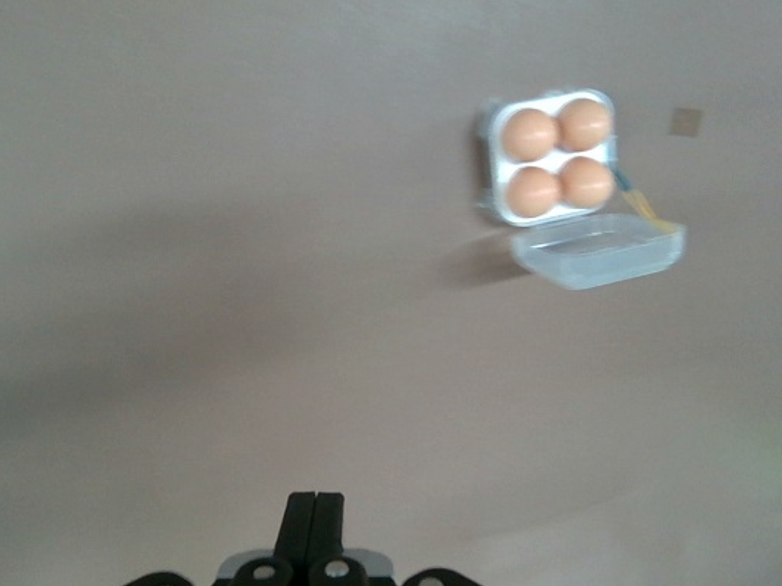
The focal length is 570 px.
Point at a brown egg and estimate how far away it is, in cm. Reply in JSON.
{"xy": [529, 134], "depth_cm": 44.4}
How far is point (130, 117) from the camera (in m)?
0.428
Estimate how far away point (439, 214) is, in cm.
49.8
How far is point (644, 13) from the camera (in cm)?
47.4
